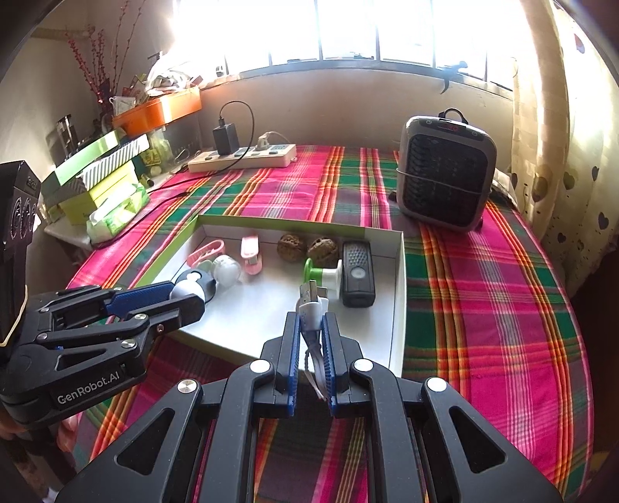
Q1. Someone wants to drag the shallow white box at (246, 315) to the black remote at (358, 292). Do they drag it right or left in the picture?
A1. right

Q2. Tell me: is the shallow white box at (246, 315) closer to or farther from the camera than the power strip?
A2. closer

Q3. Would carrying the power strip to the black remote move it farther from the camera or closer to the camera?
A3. closer

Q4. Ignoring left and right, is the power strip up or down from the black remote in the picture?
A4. up

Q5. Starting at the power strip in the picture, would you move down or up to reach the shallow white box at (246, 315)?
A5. down

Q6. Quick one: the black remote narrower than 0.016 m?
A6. No

